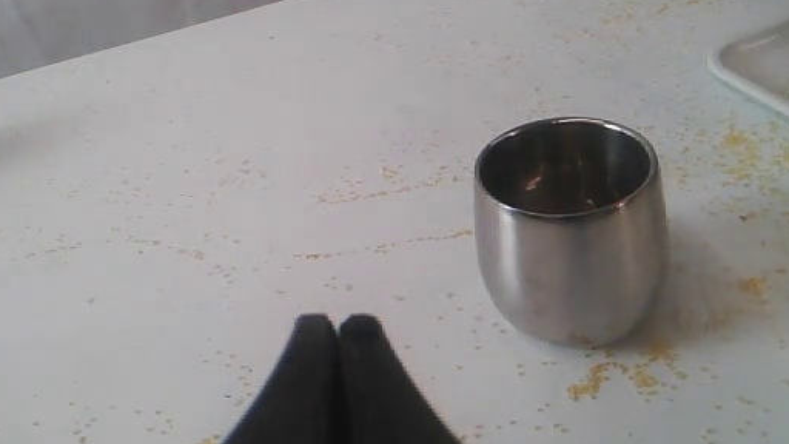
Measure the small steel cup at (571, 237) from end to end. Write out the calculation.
Physical size ≈ 9.1 cm
Edges: (565, 117), (577, 344)
Size in pixels = √((577 − 565)² + (344 − 117)²) = 227 px
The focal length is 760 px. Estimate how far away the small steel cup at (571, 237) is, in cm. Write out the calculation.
Depth = focal length × physical size / size in pixels = 760 × 9.1 / 227 = 30.5 cm
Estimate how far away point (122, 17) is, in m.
0.799
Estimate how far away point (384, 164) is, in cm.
45.0
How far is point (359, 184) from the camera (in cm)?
43.8
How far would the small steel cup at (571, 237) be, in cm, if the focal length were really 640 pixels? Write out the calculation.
Depth = focal length × physical size / size in pixels = 640 × 9.1 / 227 = 25.7 cm
